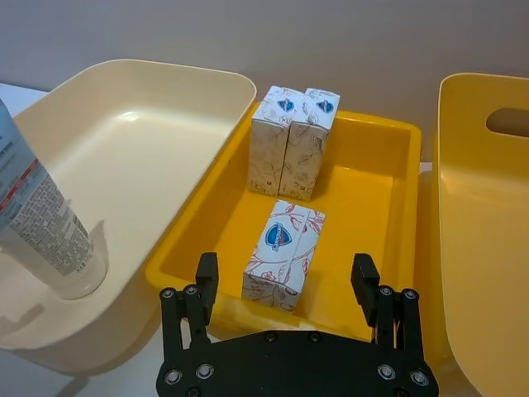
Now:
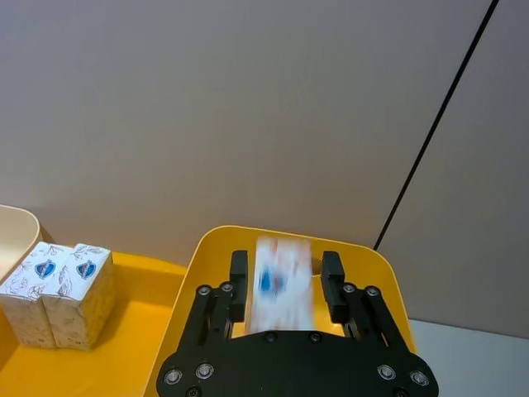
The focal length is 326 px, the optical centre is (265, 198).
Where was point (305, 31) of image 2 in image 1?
out of view
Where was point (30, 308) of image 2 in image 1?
[277, 138]
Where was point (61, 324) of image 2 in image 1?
[295, 163]
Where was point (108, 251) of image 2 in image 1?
[338, 96]
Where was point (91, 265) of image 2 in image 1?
[328, 104]
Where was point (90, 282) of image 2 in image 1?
[332, 117]
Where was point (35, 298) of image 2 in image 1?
[286, 125]
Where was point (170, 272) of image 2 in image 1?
[397, 127]
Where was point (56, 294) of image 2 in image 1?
[306, 122]
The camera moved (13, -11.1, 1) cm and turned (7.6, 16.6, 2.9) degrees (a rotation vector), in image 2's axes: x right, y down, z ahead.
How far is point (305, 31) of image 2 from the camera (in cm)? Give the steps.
Match in image 1: out of view, so can't triangulate
Depth by eye ~ 23.2 cm
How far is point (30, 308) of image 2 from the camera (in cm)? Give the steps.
Match in image 1: (277, 138)
Lens distortion: small
Without the rotation = (277, 138) rotated by (-7.6, -16.6, -2.9) degrees = (179, 183)
Shift in x = 179 - 30 = 149 px
Pixels from centre = 179 - 265 = -86 px
Depth = (focal length * move right - pixels from centre * move ahead) / shift = (326 * 13 - (-86) * 1) / 149 = (4238 - (-86)) / 149 = 4324 / 149 = 29.0 cm
